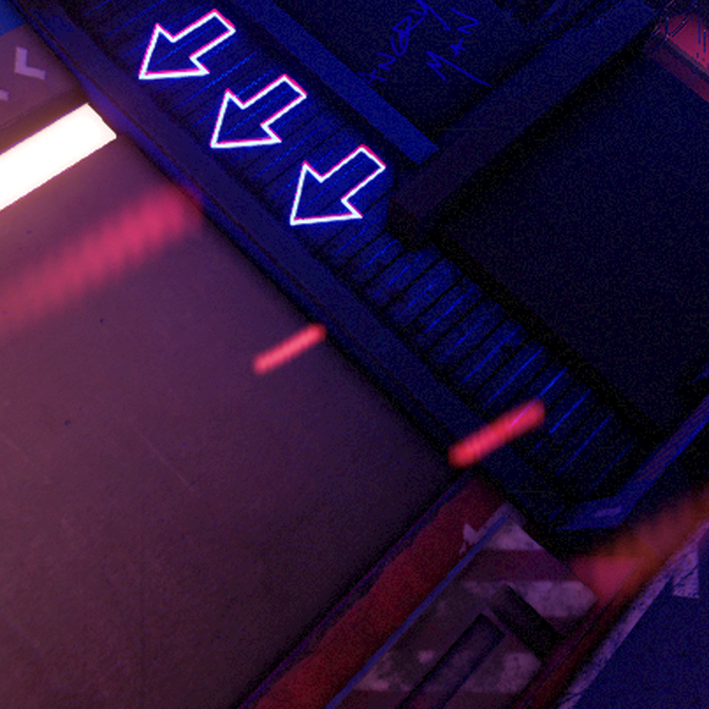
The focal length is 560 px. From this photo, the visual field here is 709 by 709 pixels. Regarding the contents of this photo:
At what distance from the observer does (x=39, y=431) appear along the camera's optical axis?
642cm

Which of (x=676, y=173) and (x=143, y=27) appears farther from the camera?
(x=143, y=27)

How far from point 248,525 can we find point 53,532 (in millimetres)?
2022

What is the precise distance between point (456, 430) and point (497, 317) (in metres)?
1.52

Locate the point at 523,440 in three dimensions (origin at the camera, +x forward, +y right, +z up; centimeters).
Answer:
(607, 187, -96)

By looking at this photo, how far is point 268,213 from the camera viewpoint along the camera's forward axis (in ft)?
21.9

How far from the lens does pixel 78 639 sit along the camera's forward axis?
561 cm

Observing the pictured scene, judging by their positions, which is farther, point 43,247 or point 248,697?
point 43,247

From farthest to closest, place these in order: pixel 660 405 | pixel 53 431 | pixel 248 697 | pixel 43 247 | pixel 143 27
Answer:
1. pixel 143 27
2. pixel 43 247
3. pixel 53 431
4. pixel 660 405
5. pixel 248 697

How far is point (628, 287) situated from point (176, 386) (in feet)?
17.5

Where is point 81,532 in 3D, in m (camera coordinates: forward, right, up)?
(6.04, -2.90, -1.91)

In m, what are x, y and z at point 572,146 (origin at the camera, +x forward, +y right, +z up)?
(6.92, 2.68, 2.52)

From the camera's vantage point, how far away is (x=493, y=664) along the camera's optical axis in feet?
13.1

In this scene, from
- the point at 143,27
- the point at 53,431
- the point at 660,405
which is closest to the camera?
the point at 660,405

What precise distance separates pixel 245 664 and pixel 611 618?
3.69 metres

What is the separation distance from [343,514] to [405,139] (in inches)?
180

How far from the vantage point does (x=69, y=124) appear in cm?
818

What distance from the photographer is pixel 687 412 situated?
5.85 metres

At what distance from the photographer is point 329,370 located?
689cm

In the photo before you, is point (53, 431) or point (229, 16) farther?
point (229, 16)

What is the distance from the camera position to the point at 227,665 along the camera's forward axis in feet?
18.6

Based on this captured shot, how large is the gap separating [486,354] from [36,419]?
16.9 ft

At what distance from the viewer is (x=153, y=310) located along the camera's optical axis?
7.04 metres
